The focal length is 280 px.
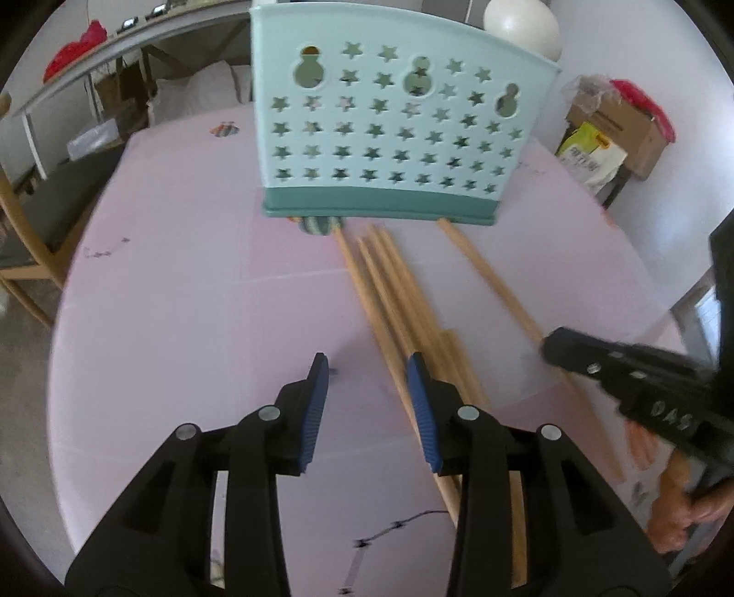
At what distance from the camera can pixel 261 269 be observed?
15.9 cm

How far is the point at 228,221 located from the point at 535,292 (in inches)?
8.87

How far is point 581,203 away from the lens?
0.943 feet

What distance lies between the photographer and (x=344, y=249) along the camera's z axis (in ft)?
0.57

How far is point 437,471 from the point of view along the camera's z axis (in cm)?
6.6

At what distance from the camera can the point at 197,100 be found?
895mm

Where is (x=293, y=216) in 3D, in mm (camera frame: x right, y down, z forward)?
(-52, -53, 188)

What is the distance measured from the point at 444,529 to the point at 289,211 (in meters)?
0.21

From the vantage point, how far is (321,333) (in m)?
0.14

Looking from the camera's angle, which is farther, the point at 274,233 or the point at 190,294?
the point at 274,233

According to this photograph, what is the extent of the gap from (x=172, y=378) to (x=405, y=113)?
7.48 inches

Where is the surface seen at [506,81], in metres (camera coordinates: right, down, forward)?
(0.081, -0.123, 0.116)

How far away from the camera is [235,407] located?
0.11 metres

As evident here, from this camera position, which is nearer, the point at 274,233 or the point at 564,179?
the point at 274,233

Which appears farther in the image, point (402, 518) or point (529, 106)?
point (529, 106)

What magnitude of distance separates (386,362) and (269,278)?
0.08 m

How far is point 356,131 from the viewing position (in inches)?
5.71
